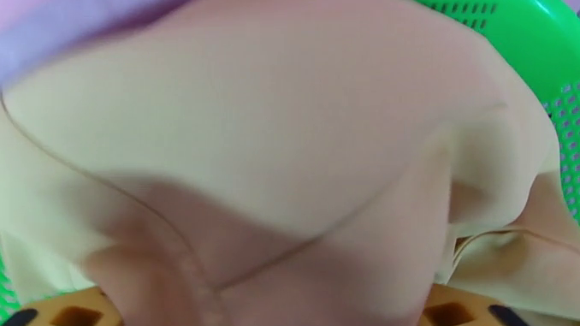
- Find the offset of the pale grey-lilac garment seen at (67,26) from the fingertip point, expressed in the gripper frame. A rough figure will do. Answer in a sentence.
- Relative to the jaws and in their own frame, the pale grey-lilac garment seen at (67,26) is 9 centimeters to the left, 6 centimeters up and 8 centimeters forward.
